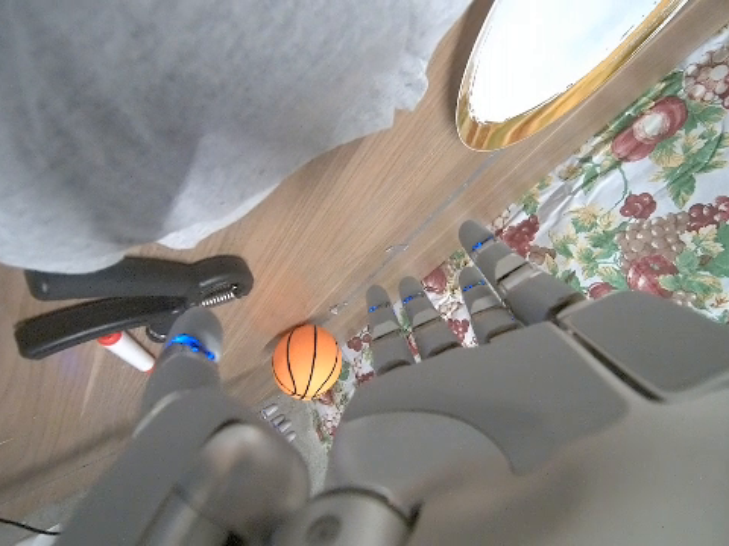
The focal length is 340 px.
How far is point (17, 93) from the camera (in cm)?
8.3
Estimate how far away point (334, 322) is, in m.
0.691
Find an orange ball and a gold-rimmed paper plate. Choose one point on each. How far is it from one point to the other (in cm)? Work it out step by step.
Orange ball: pixel (309, 357), depth ≈ 53.0 cm
Gold-rimmed paper plate: pixel (555, 46), depth ≈ 27.6 cm
Offset across the image ≈ 38.3 cm
Depth offset = 53.0 - 27.6 = 25.4 cm
Straight-line distance = √(offset across the image² + depth offset²) = √(38.3² + 25.4²) = 46.0 cm
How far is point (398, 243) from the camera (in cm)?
49.1
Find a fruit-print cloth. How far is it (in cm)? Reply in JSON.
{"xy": [703, 210], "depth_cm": 49.0}
